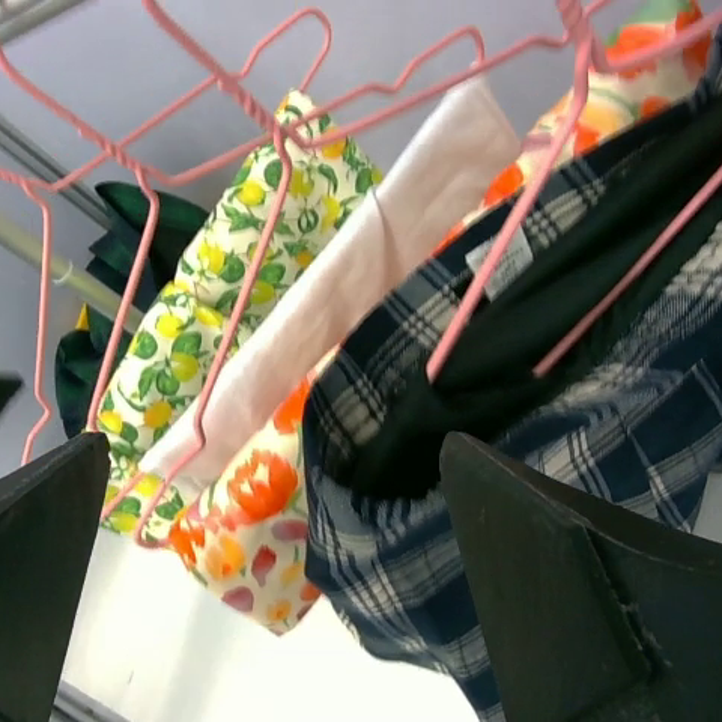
[request] quick check: the navy plaid at <576, 391> left or right of the tool tip
[reply] Right.
[request] The navy plaid at <576, 391>: still ahead of the fingertips after they advance 1 inch in the direction they face?
[reply] Yep.
